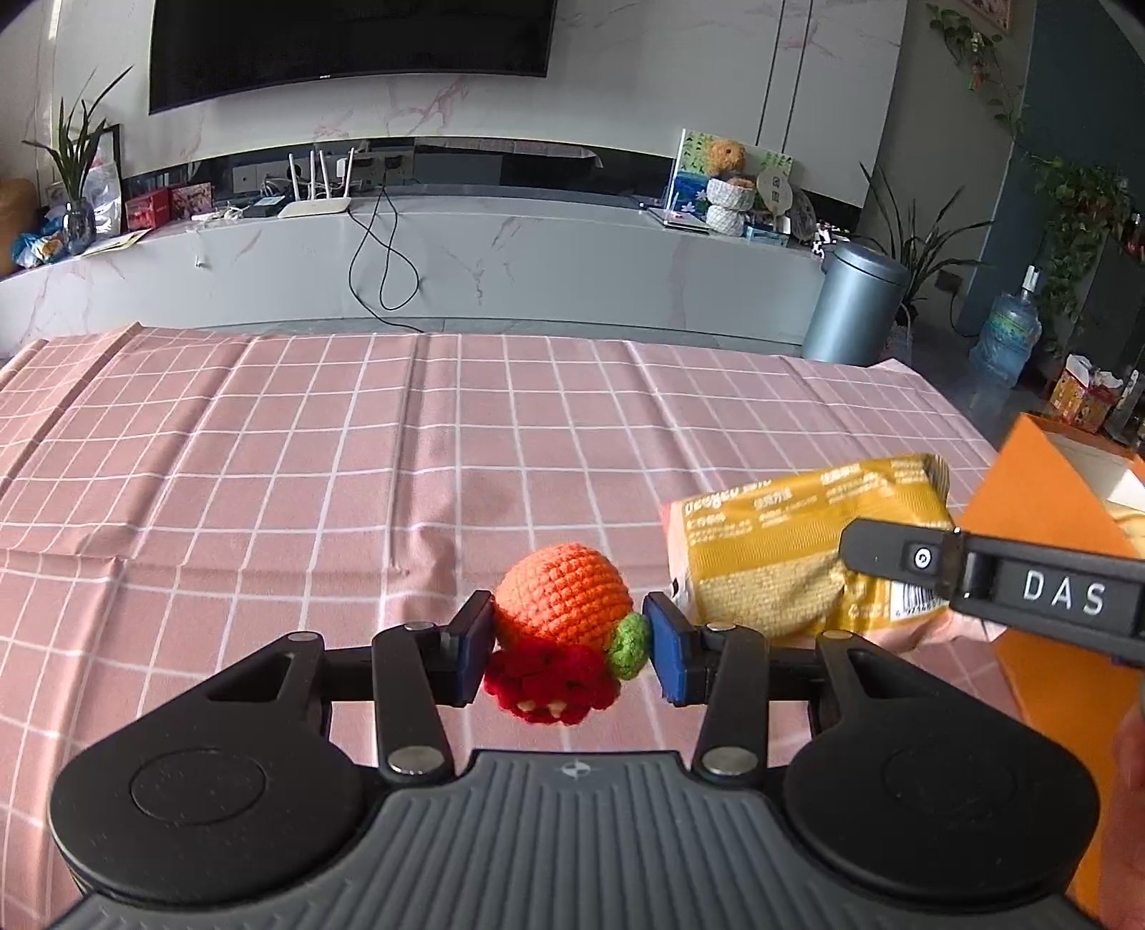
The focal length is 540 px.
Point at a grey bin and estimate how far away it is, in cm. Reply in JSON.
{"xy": [864, 285], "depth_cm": 125.7}
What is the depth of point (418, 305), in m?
1.346
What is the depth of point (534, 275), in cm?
135.0
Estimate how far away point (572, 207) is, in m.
1.363
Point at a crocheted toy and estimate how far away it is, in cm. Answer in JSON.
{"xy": [570, 634], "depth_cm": 12.0}
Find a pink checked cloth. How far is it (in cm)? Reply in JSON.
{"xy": [200, 498], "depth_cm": 26.1}
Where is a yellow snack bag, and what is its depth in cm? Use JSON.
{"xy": [753, 554], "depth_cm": 16.9}
